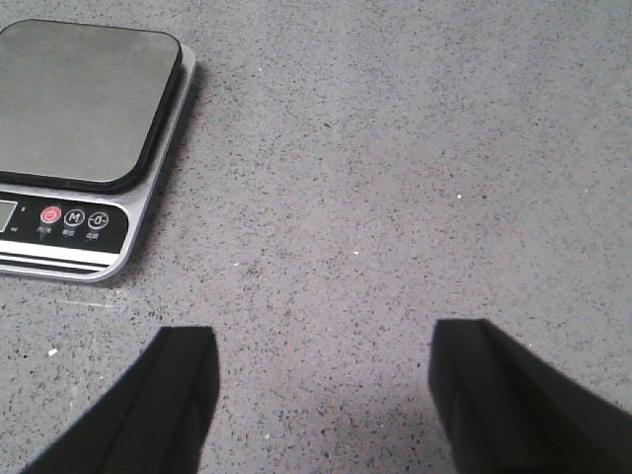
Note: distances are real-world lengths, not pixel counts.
A straight line from point 22,276 to point 144,53 would be 175 mm long.
Point 233,47 appears at a camera distance of 419 mm.
In the real scene, point 593,89 and point 183,379 are separated by 434 mm, point to point.
The camera depth at point 22,276 is 300 mm.
From where the picture was taken, point 144,53 is about 355 mm away.
Compared with point 460,288, point 593,89 is farther from the lens by 103 mm.
Between point 183,379 and point 270,33, the more distant from the lens is point 270,33.
The distance from point 270,33 to point 460,288 is 277 mm.
